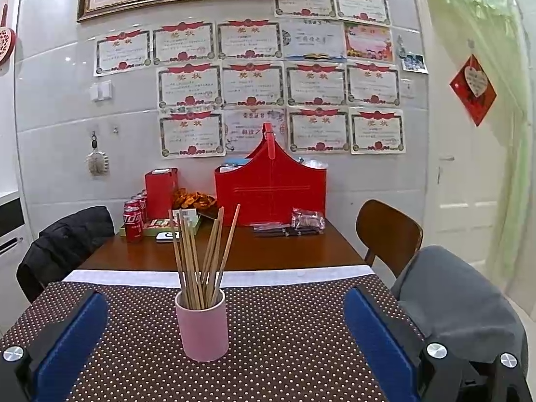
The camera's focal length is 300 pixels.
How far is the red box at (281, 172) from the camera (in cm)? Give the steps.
Physical size ≈ 40.2 cm
Edge pixels: (214, 176), (325, 171)
Apparent size = √((325 - 214)² + (176 - 171)²) = 111 px
Distance from the camera = focal length · physical size / apparent size = 300 · 40.2 / 111 = 108.6 cm
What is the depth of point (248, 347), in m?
0.47
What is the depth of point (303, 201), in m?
1.06
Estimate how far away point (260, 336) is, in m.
0.50
